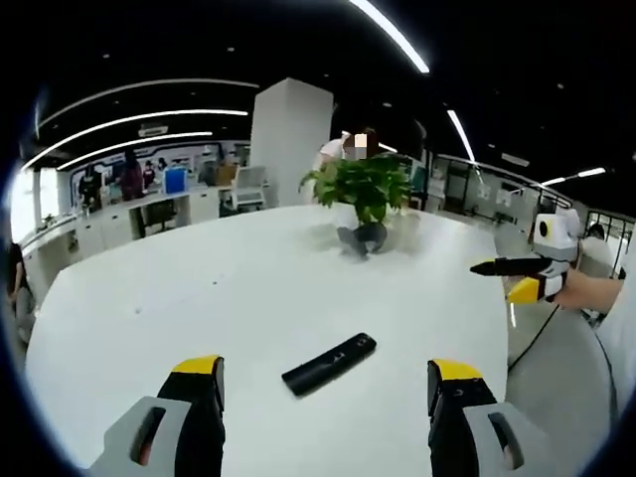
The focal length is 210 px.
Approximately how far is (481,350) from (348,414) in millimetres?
271

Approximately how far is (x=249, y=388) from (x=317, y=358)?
10.2 cm

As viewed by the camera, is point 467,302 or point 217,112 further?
point 217,112

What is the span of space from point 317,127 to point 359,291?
9.881ft

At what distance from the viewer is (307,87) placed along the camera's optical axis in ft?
7.594

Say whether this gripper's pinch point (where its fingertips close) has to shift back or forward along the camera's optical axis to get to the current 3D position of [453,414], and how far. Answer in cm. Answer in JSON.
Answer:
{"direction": "back", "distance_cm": 7.5}

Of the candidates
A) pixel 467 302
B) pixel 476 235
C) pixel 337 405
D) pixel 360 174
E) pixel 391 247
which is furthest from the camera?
pixel 476 235

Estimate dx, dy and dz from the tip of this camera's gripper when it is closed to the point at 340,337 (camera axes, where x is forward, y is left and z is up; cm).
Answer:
(19.9, -2.0, -8.1)

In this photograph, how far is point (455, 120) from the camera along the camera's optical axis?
8.698 ft

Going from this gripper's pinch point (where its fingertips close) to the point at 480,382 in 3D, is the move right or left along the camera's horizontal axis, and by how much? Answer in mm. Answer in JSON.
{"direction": "right", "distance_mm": 71}

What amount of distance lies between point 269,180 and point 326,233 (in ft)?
7.975

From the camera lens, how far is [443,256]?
0.685 metres

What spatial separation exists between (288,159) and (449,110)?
9.005 ft

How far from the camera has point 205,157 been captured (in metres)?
4.367

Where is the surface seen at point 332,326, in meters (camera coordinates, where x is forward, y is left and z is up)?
(0.346, -0.005, -0.119)

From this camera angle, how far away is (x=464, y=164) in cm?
425.1

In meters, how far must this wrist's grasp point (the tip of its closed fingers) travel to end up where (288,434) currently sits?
0.158

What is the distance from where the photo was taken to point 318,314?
37.3cm

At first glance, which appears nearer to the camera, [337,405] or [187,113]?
[337,405]

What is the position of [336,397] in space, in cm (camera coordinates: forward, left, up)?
(22.1, -0.9, -17.7)

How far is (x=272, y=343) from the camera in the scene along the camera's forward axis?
0.978 ft

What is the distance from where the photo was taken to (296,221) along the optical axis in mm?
946

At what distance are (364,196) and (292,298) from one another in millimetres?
400

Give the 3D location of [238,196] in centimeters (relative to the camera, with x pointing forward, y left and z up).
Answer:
(227.6, 109.5, 72.1)

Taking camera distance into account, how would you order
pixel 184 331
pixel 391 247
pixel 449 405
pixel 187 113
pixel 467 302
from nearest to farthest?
pixel 449 405 < pixel 184 331 < pixel 467 302 < pixel 391 247 < pixel 187 113

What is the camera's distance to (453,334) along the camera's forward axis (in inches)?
12.94

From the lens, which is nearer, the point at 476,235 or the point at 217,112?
the point at 476,235
